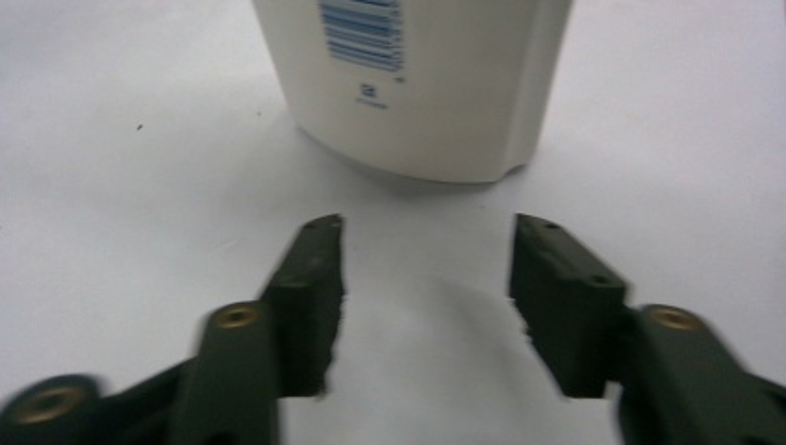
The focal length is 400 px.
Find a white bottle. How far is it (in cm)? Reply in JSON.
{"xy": [416, 76], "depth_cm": 10.9}
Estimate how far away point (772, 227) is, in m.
0.14
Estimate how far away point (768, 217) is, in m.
0.14
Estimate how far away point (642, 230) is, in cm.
13.7
